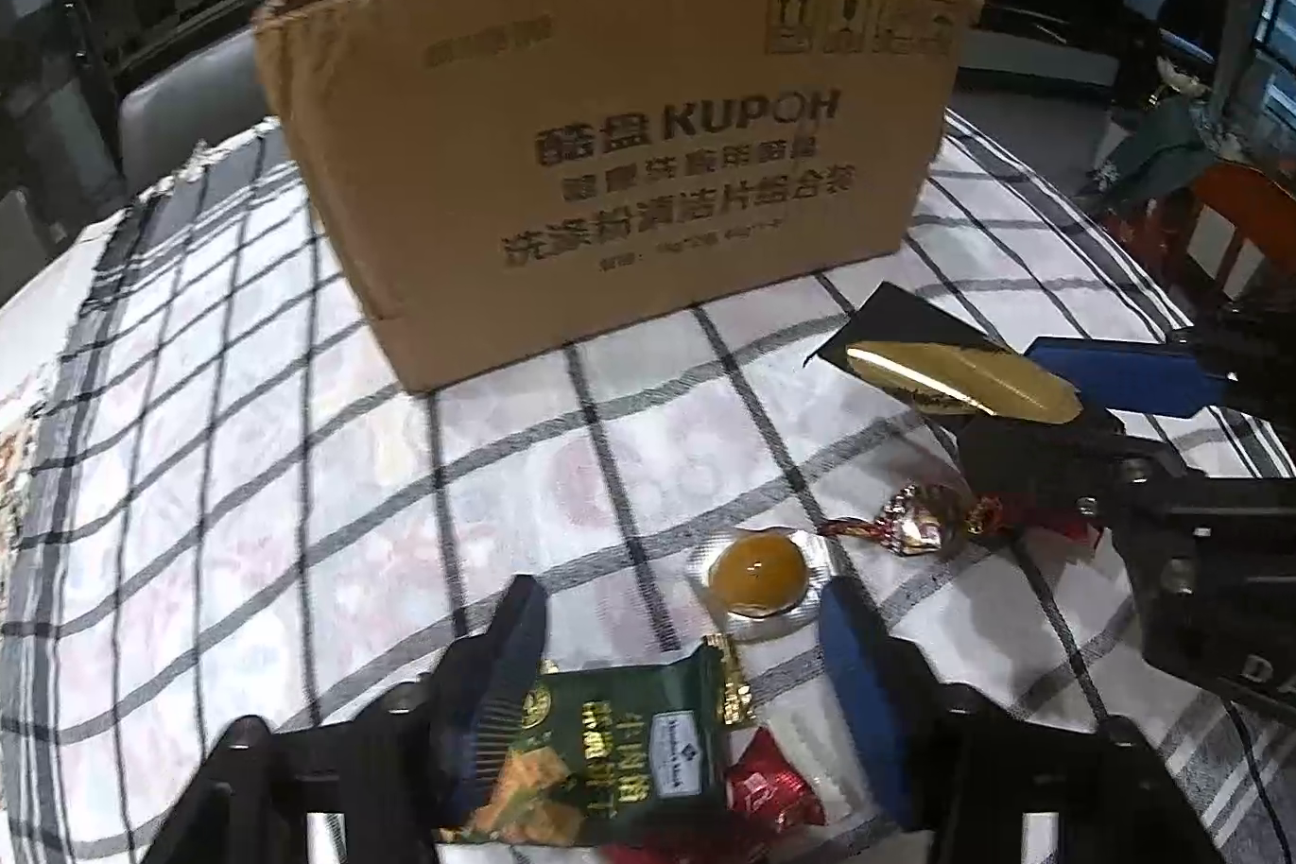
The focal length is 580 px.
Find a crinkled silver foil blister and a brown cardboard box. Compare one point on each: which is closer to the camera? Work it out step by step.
Crinkled silver foil blister: at (817, 554), depth ~ 17.9 cm
Brown cardboard box: at (554, 127), depth ~ 14.4 cm
Comparison: 14.4 < 17.9
Answer: brown cardboard box
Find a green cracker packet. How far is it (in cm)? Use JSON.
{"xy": [617, 754], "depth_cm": 12.4}
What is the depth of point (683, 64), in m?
0.142
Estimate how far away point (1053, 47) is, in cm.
192.9
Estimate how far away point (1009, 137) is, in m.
1.912
